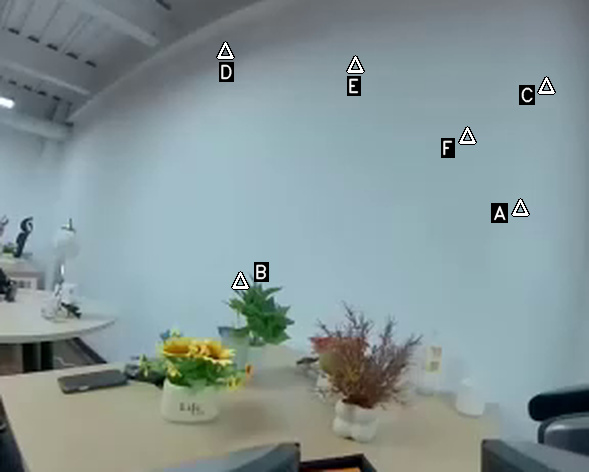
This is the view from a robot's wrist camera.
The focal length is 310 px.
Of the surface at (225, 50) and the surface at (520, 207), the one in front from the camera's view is the surface at (520, 207).
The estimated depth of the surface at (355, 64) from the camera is 147.8 centimeters.
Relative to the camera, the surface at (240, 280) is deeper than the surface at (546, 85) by 71.8 centimeters.
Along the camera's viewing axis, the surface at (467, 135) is 104.7 centimeters out.
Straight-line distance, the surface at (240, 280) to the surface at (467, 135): 123.9 centimeters.
